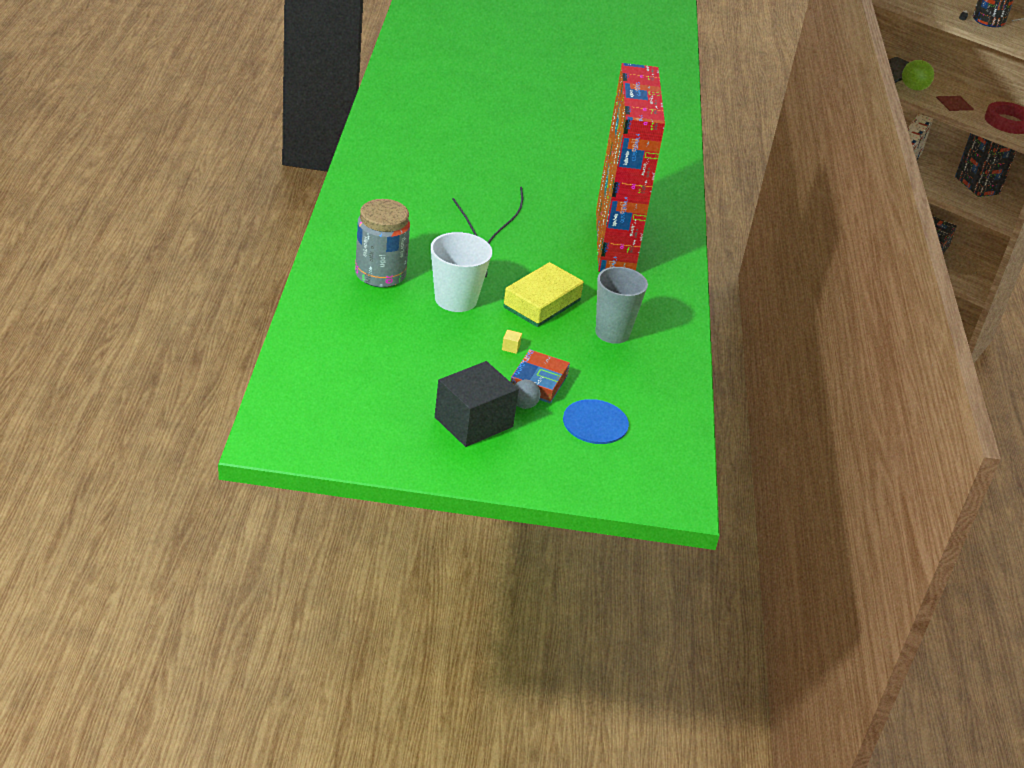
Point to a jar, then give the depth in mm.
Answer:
[382, 243], 2086 mm

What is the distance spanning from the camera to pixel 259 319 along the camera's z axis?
3.410m

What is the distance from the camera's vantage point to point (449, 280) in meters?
2.073

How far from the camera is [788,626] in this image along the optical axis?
102.05 inches

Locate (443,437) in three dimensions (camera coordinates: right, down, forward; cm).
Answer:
(-9.1, 7.1, 189.1)

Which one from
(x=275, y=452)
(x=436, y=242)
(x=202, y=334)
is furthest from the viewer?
(x=202, y=334)

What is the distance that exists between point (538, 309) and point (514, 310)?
0.166 feet

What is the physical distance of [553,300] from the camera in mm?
2106

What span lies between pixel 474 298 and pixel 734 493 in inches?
47.14

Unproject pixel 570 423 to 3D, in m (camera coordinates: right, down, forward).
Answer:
(0.080, 0.054, 1.937)

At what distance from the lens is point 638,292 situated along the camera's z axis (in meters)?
2.087

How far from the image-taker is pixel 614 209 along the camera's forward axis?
217.0 centimetres

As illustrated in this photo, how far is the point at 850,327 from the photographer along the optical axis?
2.441 m

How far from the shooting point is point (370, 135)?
8.194ft

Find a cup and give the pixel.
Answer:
(459,269)

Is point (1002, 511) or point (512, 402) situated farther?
point (1002, 511)

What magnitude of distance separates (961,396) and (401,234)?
0.821m

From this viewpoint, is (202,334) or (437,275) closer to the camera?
(437,275)

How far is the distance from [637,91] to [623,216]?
0.188 m
